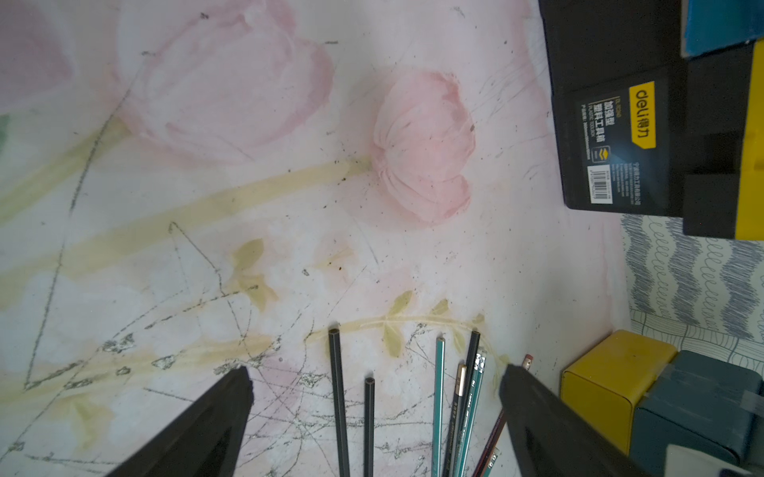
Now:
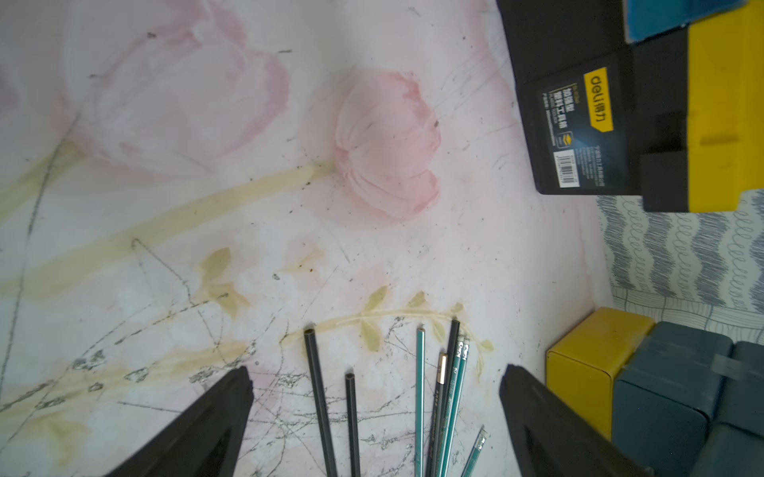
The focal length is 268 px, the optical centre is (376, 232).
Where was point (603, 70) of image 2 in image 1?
[651, 85]
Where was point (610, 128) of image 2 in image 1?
[652, 145]
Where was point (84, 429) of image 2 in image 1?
[109, 413]
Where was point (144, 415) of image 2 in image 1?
[168, 403]
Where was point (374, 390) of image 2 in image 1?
[392, 397]
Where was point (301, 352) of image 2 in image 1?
[324, 352]
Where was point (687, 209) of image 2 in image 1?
[731, 235]
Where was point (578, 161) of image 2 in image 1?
[613, 177]
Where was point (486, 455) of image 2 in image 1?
[496, 473]
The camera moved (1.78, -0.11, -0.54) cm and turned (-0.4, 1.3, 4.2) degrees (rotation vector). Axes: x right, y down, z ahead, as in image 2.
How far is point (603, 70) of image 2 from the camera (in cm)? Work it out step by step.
Same point in image 1: (651, 85)
Lens distortion: small, but non-square pixels can throw off triangulation
Depth by eye ≈ 23.5 cm
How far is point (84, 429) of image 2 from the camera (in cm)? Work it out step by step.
Same point in image 1: (109, 413)
Lens distortion: small, but non-square pixels can throw off triangulation
Depth by eye ≈ 12.4 cm
